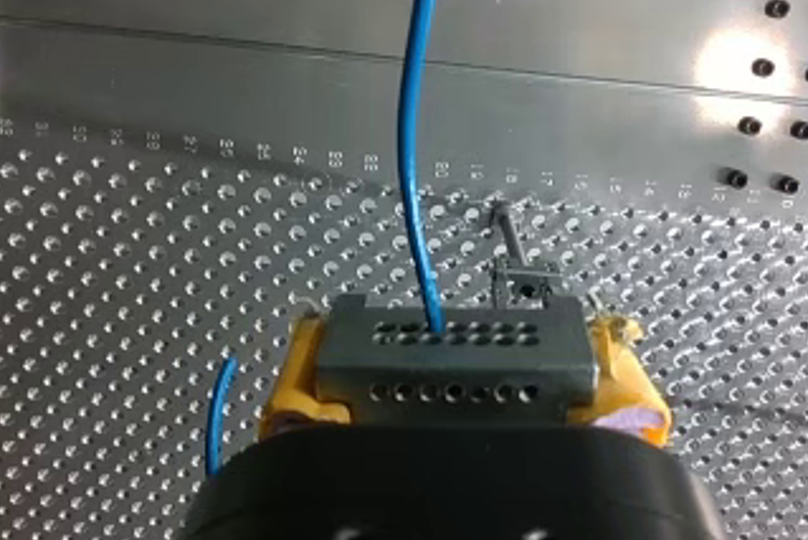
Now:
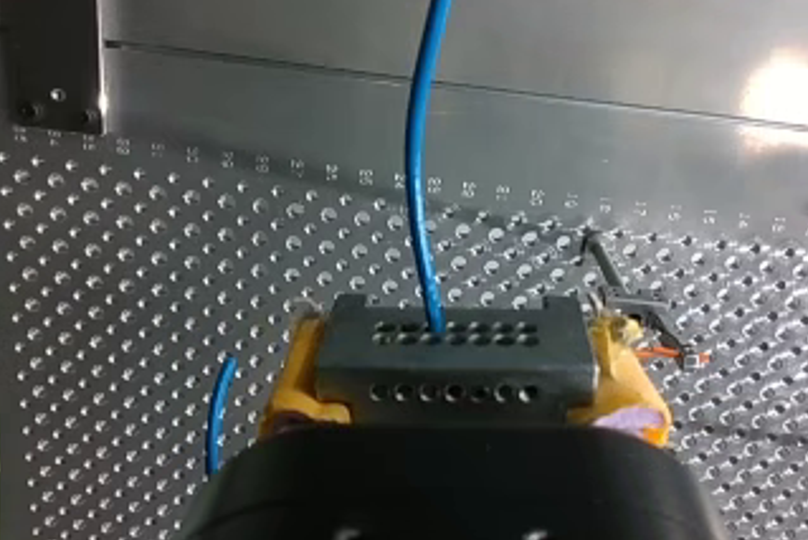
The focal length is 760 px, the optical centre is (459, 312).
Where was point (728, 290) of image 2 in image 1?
[638, 258]
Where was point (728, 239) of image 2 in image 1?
[635, 207]
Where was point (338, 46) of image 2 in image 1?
[225, 15]
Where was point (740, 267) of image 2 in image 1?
[649, 235]
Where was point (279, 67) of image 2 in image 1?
[165, 38]
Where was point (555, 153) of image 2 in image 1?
[458, 123]
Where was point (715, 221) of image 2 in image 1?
[622, 189]
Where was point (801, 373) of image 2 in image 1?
[714, 339]
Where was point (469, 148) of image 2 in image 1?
[370, 119]
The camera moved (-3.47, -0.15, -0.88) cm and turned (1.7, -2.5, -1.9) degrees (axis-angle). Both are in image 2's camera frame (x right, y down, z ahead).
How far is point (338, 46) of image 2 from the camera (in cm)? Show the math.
Match in image 1: (225, 15)
Lens distortion: small
With the camera's turn undone = (225, 15) rotated by (-1.7, 2.5, 1.9) degrees = (273, 37)
Parallax in x = 273 - 338 = -65 px
Pixels from centre = 273 - 459 = -186 px
Depth = (focal length · move right - pixels from centre · move ahead) / parallax = (760 · (-3.47) - (-186) · (-0.88)) / (-65) = (-2637.2 - 163.68) / (-65) = -2800.88 / (-65) = 43.1 cm
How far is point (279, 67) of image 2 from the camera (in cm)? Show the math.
Match in image 1: (165, 38)
Lens distortion: small
With the camera's turn undone = (165, 38) rotated by (-1.7, 2.5, 1.9) degrees = (214, 58)
Parallax in x = 214 - 279 = -65 px
Pixels from centre = 214 - 459 = -245 px
Depth = (focal length · move right - pixels from centre · move ahead) / parallax = (760 · (-3.47) - (-245) · (-0.88)) / (-65) = (-2637.2 - 215.6) / (-65) = -2852.8 / (-65) = 43.9 cm
